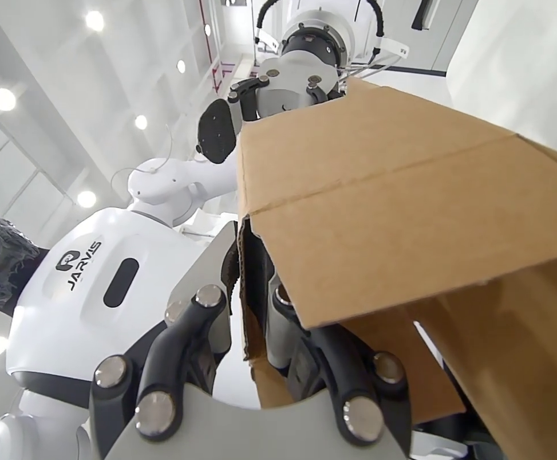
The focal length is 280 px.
the carton near <396, 212> depth	0.08 metres.
depth reading for the spot at <316, 35>	0.26 metres.
the spot at <521, 105> observed depth	0.32 metres.
the spot at <184, 83> or the spot at <118, 111> farther away	The spot at <184, 83>.
Distance (the spot at <118, 111>, the carton near <396, 212>)	5.20 metres.
the spot at <240, 41> distance from viewpoint	5.61 metres.
